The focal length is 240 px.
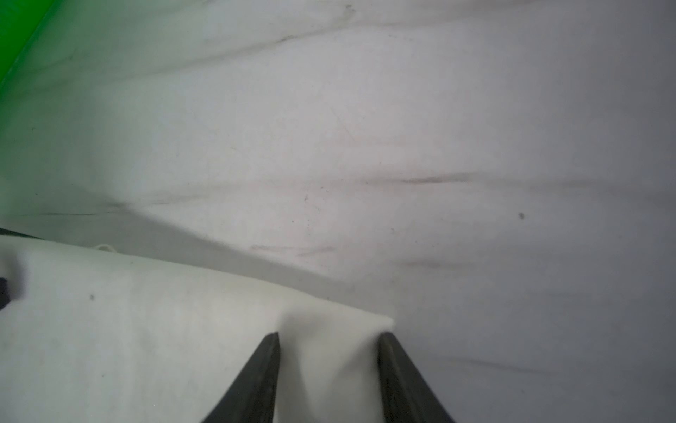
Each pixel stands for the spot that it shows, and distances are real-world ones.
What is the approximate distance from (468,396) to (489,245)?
5.4 centimetres

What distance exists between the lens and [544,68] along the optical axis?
0.340ft

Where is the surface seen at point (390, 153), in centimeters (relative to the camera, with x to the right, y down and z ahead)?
(2.9, -2.5, 11.3)

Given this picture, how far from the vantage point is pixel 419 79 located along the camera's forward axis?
0.380 feet

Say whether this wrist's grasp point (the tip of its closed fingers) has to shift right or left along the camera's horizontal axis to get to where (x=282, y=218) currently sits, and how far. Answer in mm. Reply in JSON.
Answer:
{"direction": "left", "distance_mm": 22}

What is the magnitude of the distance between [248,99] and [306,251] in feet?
0.296

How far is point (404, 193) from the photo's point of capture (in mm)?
108

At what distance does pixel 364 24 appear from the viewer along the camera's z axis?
12.9 cm

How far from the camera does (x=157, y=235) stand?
13.4cm

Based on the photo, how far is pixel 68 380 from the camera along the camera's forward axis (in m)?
0.115

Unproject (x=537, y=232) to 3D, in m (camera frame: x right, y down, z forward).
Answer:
(0.082, 0.008, 0.093)

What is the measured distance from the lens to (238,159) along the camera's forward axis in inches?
5.21

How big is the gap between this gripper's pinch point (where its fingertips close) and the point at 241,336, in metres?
0.041

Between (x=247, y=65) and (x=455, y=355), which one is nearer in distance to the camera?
(x=455, y=355)

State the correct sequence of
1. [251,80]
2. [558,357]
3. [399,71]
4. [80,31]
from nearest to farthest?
1. [558,357]
2. [399,71]
3. [251,80]
4. [80,31]

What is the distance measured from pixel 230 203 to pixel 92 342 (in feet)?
0.296

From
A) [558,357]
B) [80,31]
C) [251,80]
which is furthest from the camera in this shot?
[80,31]

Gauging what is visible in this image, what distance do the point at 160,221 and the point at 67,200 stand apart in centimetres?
8.4

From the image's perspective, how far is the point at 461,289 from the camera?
96mm

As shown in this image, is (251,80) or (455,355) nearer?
(455,355)

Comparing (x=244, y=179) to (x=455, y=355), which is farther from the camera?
(x=244, y=179)

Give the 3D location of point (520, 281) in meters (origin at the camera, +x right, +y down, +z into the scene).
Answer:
(0.075, 0.026, 0.092)

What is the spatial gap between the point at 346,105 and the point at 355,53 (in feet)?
0.095

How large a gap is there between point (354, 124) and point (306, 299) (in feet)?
0.269

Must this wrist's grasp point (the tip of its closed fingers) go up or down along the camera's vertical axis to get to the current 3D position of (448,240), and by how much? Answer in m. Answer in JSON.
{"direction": "up", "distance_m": 0.038}

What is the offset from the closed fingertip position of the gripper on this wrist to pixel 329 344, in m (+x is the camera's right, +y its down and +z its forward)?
(0.001, 0.003, 0.005)

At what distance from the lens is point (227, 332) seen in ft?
0.357
